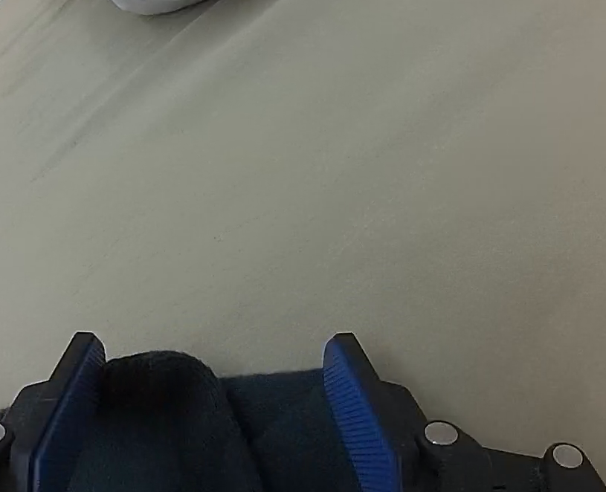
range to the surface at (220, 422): 13.7 cm
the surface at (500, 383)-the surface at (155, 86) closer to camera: the surface at (500, 383)
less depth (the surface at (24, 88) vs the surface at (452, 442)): the surface at (452, 442)
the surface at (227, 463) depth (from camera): 12.9 cm
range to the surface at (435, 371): 12.4 cm
